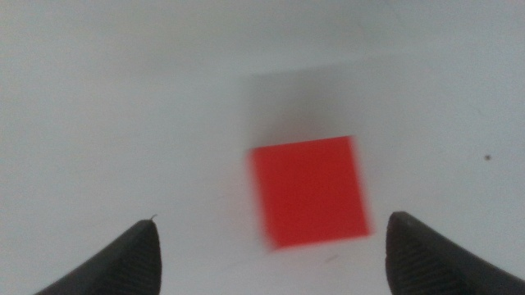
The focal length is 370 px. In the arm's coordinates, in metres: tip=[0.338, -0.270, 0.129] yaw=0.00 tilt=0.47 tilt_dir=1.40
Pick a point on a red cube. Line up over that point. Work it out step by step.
Red cube: at (309, 190)
Going straight down, the gripper lands at: (262, 217)
Gap right in the image: about 0.024 m
Gap up in the image: about 0.013 m
Image right, in the arm's axes = (cos(yaw), sin(yaw)) = (cos(0.00), sin(0.00)) = (1.000, 0.000)
Image up, in the arm's axes = (-sin(yaw), cos(yaw)) = (0.000, 1.000)
Move = gap right * image right + gap up * image up = 0.024 * (1.000, 0.000) + 0.013 * (0.000, 1.000) = (0.024, 0.013) m
Goal = tip + move = (0.338, -0.270) + (0.024, 0.013) = (0.362, -0.257) m
Distance to move = sqrt(0.024^2 + 0.013^2) = 0.027 m
Lined up before the move (within 0.02 m)? 0.027 >= 0.02, so no
